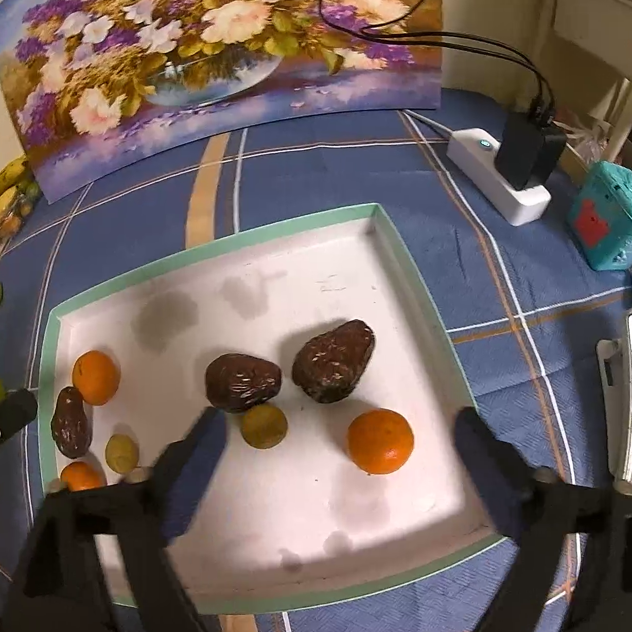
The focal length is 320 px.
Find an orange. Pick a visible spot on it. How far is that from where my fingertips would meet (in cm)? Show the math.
Where the fingertips would meet: pixel (340, 411), depth ≈ 12.9 cm
Orange: pixel (381, 437), depth ≈ 14.5 cm
Forward = object depth - fingertip depth = 14.5 - 12.9 = 1.6 cm
Right of the fingertips ≈ 2.0 cm
Down from the fingertips ≈ 1.8 cm
Straight-line distance = sqrt(forward^2 + right^2 + down^2) = sqrt(1.6^2 + 2.0^2 + 1.8^2) = 3.1 cm
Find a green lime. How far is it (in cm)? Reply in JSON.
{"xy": [263, 427], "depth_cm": 15.5}
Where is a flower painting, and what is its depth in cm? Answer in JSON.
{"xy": [158, 90], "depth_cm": 24.6}
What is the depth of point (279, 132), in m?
0.304
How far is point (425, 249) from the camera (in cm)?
22.6
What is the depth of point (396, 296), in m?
0.210
